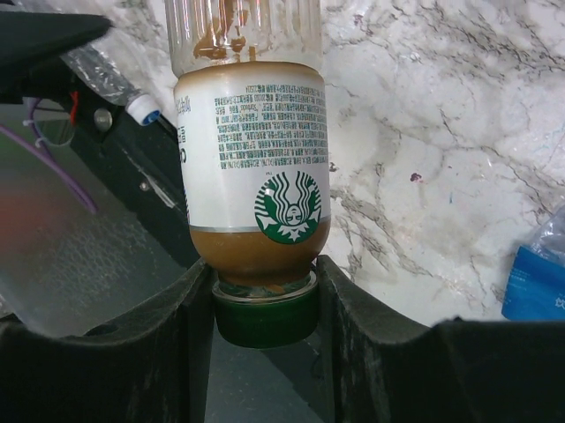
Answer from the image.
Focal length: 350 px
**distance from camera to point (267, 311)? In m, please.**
~0.114 meters.

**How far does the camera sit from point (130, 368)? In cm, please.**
~5.1 centimeters.

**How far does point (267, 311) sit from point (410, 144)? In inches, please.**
~10.0 inches.

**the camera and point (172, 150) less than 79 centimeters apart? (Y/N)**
Y.

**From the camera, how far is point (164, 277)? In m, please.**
~0.470 meters.

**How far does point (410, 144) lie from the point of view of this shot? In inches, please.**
~12.4 inches.

